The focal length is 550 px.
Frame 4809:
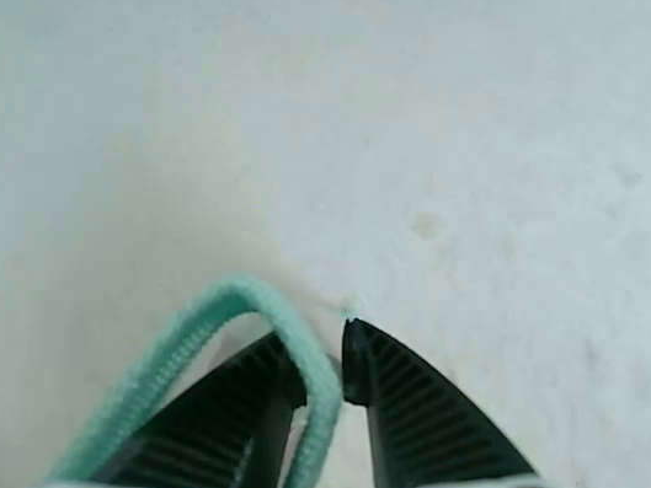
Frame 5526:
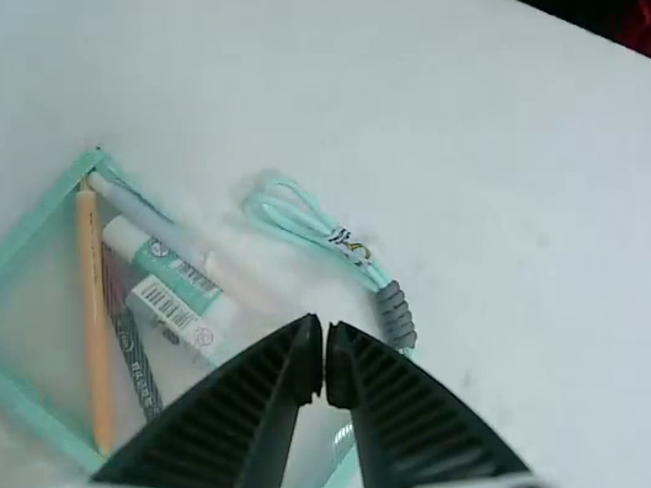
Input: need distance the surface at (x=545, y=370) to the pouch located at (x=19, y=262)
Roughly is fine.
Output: about 12 inches
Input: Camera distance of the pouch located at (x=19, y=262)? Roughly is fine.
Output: about 12 inches
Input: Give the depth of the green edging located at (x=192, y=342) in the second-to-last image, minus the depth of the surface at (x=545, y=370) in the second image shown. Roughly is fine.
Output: -2 inches
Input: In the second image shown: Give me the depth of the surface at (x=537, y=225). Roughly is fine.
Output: about 13 inches
